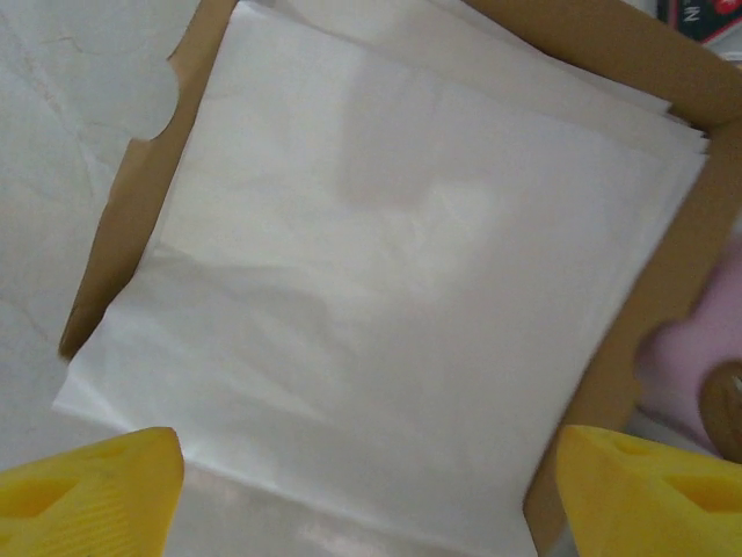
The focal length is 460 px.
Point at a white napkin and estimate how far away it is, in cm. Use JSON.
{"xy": [364, 313], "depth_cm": 20.1}
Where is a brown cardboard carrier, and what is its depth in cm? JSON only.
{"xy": [604, 37], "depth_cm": 18.9}
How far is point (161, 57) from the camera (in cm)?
22.3
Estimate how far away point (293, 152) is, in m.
0.193
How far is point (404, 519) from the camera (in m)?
0.181
